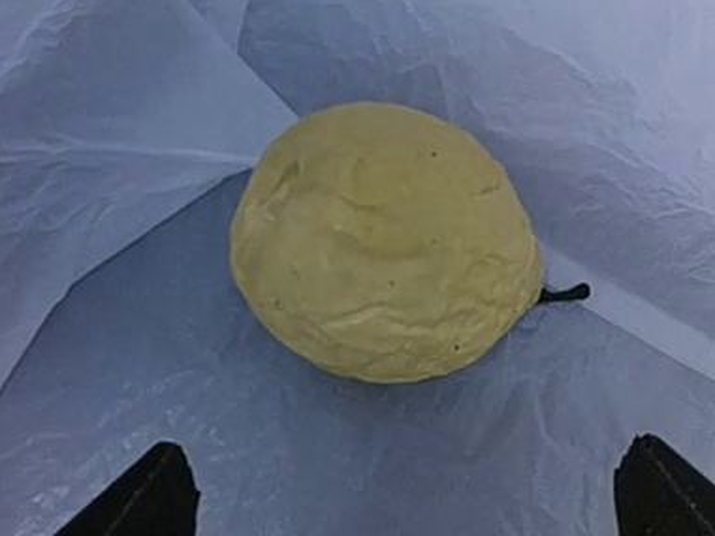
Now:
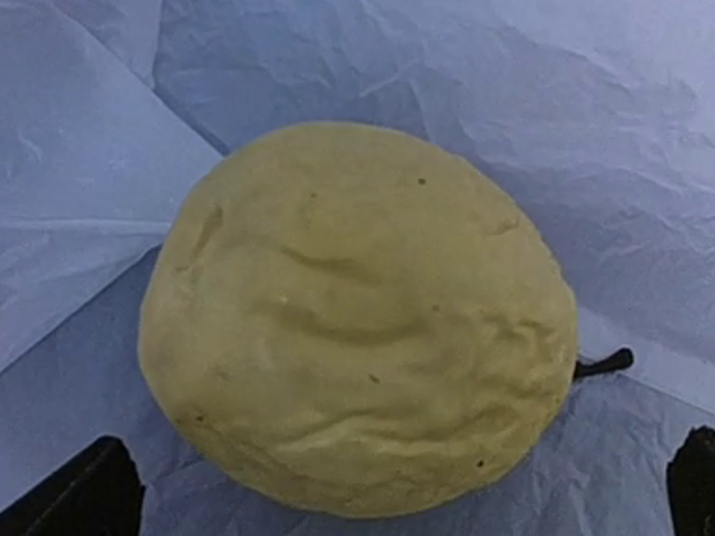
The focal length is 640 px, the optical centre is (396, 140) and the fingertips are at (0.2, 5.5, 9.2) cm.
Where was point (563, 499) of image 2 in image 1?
[524, 392]
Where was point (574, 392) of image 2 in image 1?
[540, 312]
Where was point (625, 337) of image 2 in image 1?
[585, 275]
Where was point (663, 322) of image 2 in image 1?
[617, 268]
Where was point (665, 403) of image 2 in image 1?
[612, 331]
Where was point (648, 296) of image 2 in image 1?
[606, 245]
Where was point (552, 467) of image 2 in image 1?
[518, 367]
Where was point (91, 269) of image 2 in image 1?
[178, 189]
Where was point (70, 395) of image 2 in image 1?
[156, 284]
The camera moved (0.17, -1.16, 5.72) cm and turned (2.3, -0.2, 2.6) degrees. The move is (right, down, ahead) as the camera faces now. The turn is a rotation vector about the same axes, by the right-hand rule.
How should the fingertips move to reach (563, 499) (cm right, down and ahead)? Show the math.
Match in image 1: (524, 392)
Lens distortion: too large to triangulate
Depth ≈ 12.3 cm
Right of the camera ≈ 3.7 cm
Down from the camera ≈ 7.9 cm
From the fingertips = (right, down, depth) - fingertips = (3.7, 7.9, 12.3) - (0.2, 5.5, 9.2) = (3.5, 2.4, 3.1) cm
If I closed now, would that point be between the fingertips? no
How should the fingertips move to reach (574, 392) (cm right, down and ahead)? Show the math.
Match in image 1: (540, 312)
Lens distortion: too large to triangulate
Depth ≈ 13.7 cm
Right of the camera ≈ 4.1 cm
Down from the camera ≈ 5.8 cm
From the fingertips = (right, down, depth) - fingertips = (4.1, 5.8, 13.7) - (0.2, 5.5, 9.2) = (3.9, 0.3, 4.5) cm
If I closed now, would that point be between the fingertips? no
